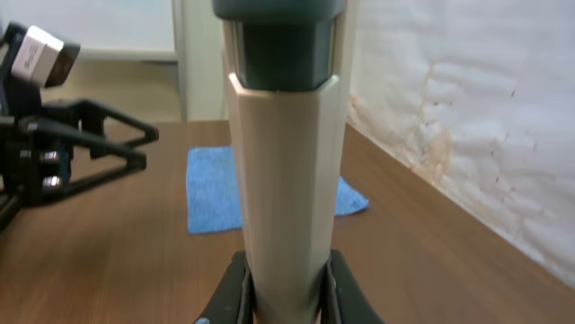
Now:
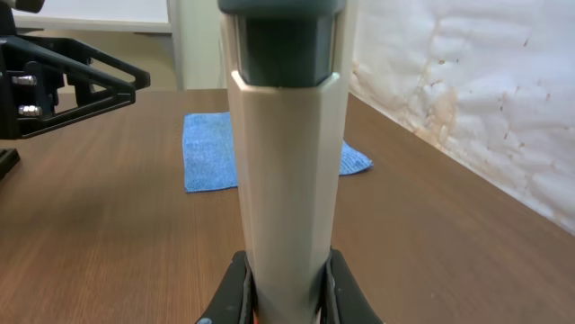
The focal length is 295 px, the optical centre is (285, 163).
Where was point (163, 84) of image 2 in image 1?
[167, 113]
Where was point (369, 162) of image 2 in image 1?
[366, 202]
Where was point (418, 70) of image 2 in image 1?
[414, 109]
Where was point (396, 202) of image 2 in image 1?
[392, 246]
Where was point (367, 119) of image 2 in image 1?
[365, 153]
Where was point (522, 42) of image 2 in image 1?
[509, 93]
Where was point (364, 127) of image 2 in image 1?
[362, 162]
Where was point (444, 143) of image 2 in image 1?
[439, 181]
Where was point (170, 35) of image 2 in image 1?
[176, 63]
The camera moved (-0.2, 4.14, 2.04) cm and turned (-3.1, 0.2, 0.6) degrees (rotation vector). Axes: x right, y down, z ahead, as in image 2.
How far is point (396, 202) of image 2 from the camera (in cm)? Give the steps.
Match in image 1: (392, 246)
Lens distortion: small
Without the rotation = (392, 246) rotated by (3.1, -0.2, -0.6) degrees = (390, 228)
Disparity in y = 228 - 202 = 26 px
Pixels from centre = 228 - 163 = 65 px
Depth = (focal length * move down - pixels from centre * move ahead) / disparity = (295 * 4.14 - 65 * 2.04) / 26 = (1221.3 - 132.6) / 26 = 1088.7 / 26 = 41.9 cm
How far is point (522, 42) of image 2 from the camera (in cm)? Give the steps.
Match in image 1: (509, 93)
Lens distortion: small
Without the rotation = (509, 93) rotated by (3.1, -0.2, -0.6) degrees = (510, 74)
Disparity in y = 74 - 42 = 32 px
Pixels from centre = 74 - 163 = -89 px
Depth = (focal length * move down - pixels from centre * move ahead) / disparity = (295 * 4.14 - (-89) * 2.04) / 32 = (1221.3 - (-181.56)) / 32 = 1402.86 / 32 = 43.8 cm
